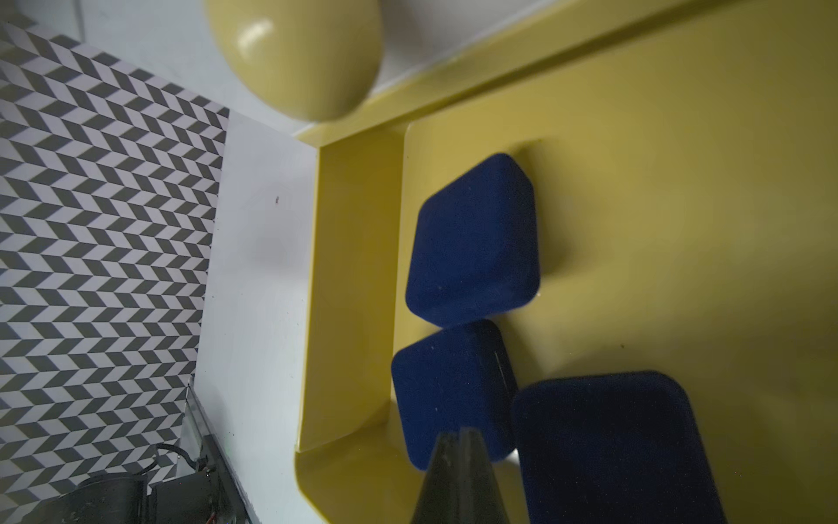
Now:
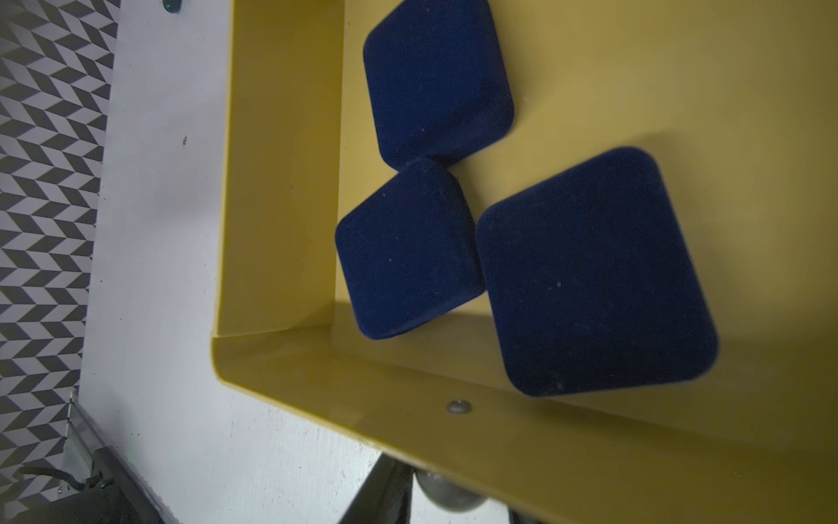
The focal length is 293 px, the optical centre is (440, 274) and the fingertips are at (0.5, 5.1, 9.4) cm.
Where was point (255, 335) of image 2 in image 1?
[328, 443]
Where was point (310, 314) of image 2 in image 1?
[370, 415]
